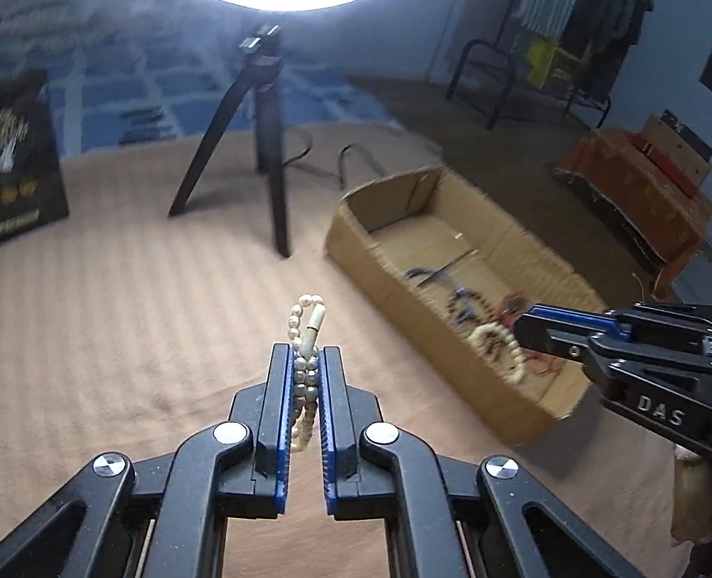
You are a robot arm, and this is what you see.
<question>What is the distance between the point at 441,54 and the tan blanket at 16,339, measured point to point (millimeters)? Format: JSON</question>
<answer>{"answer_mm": 2235}</answer>
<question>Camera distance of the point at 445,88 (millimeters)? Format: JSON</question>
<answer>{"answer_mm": 1935}</answer>
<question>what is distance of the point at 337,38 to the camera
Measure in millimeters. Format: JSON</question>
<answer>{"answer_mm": 1508}</answer>
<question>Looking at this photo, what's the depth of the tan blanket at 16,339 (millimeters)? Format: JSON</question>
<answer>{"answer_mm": 213}</answer>
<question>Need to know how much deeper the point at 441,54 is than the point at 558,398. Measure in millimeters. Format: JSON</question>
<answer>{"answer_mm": 1550}</answer>
